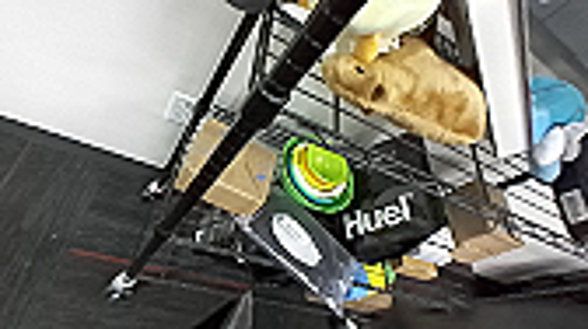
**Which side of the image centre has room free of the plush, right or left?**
Left.

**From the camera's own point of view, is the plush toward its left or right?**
Right.

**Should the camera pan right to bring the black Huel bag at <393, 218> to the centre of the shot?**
Yes.

